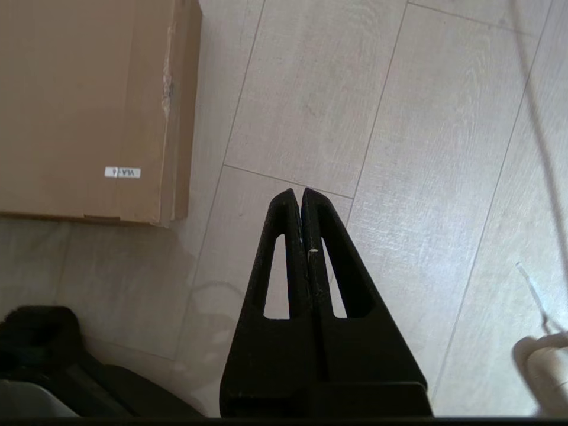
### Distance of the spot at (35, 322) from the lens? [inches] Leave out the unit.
19.7

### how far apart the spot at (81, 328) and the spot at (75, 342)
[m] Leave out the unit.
0.063

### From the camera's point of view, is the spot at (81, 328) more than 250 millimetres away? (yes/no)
Yes

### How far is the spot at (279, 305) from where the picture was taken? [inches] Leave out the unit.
23.3

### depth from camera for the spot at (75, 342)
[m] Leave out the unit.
0.532

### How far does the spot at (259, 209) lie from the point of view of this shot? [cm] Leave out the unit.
58.9

